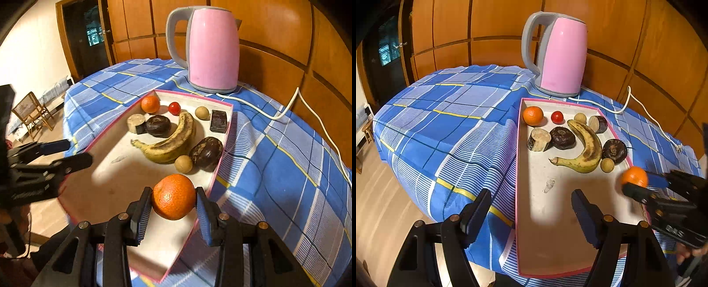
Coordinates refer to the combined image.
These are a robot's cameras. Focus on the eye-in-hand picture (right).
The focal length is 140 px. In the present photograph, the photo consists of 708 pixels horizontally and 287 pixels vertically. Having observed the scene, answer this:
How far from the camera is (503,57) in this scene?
51.1 centimetres

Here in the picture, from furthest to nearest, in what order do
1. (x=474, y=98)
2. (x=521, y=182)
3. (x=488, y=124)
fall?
(x=474, y=98), (x=488, y=124), (x=521, y=182)

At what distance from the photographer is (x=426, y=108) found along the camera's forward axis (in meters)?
0.288

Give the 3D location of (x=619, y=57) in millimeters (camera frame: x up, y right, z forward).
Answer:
(356, 330, 325)

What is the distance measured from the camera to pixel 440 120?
25.5cm

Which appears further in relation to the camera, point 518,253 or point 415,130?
point 415,130

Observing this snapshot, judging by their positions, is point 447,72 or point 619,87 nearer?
point 619,87

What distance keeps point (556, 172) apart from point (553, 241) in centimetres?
9.7

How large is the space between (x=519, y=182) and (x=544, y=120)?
0.150m

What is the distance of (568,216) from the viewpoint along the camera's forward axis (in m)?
0.152

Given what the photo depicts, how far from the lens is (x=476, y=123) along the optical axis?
255mm

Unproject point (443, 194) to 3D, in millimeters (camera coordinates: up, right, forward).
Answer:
(-56, -121, 152)

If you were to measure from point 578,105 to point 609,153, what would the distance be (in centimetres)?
13.8

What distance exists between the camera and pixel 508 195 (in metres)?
0.159

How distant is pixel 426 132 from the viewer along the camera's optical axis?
222mm

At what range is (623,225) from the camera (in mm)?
64

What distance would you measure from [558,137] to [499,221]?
0.148 m
